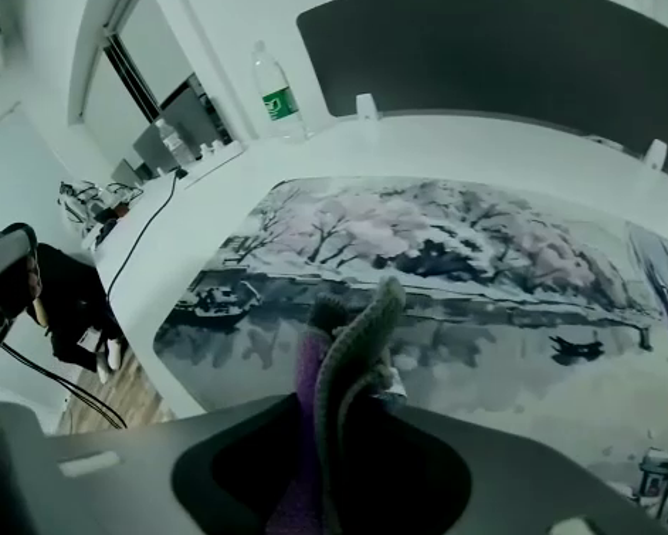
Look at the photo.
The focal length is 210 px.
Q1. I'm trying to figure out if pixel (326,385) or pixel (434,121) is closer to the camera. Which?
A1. Pixel (326,385).

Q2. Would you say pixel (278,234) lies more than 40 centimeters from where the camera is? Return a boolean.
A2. False

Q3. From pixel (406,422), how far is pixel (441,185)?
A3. Roughly 23.2 centimeters.

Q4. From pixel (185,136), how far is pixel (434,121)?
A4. Roughly 86.5 centimeters.

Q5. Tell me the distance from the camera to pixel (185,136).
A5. Roughly 67.9 centimeters.

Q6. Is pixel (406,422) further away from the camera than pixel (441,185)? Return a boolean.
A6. False

